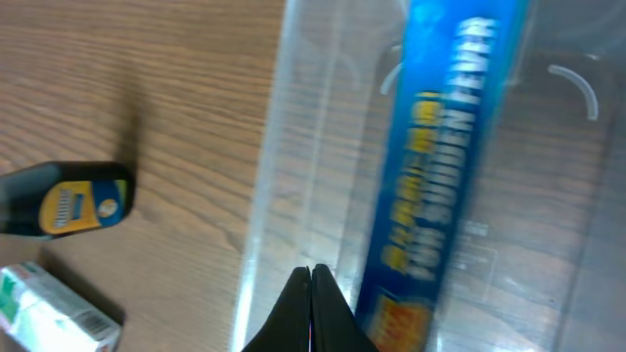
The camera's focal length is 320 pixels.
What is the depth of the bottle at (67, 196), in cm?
21.0
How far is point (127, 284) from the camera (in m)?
0.260
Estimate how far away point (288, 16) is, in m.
0.201
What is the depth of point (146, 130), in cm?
24.7
